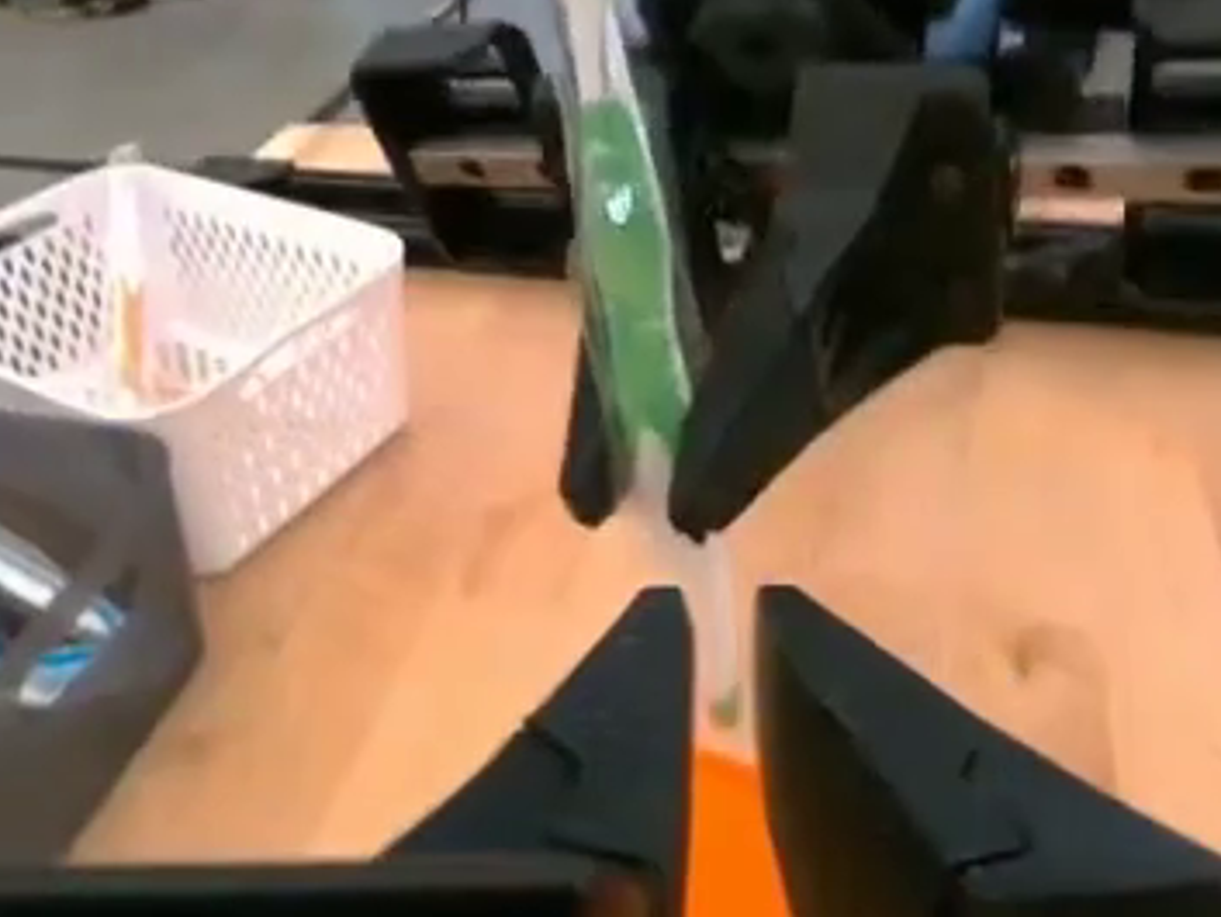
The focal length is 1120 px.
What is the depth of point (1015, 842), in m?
0.06
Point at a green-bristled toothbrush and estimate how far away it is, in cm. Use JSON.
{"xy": [641, 313], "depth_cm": 15.5}
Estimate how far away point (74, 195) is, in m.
0.52
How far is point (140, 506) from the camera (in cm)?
34.1
